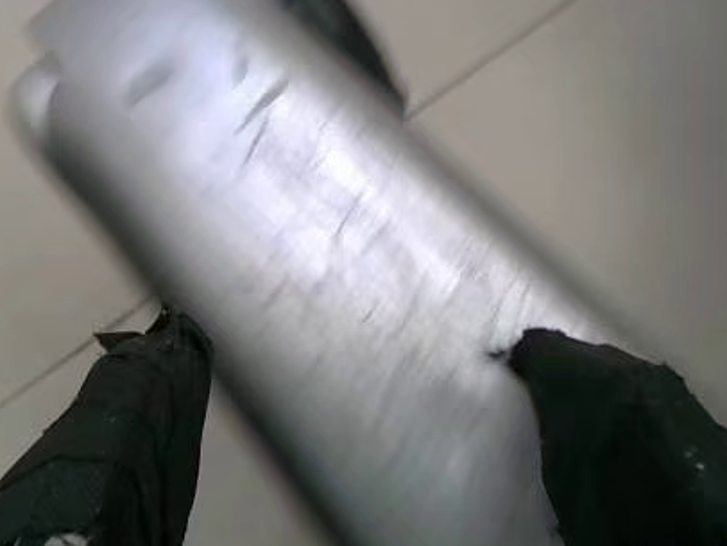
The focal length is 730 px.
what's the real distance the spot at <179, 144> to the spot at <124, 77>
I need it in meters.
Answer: around 0.02 m
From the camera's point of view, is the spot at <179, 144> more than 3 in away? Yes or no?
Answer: yes
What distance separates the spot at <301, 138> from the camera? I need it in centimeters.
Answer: around 13 cm
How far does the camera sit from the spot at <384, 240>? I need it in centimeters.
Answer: around 12 cm
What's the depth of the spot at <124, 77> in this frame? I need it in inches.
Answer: around 6 in
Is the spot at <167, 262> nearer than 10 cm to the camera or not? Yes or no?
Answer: no
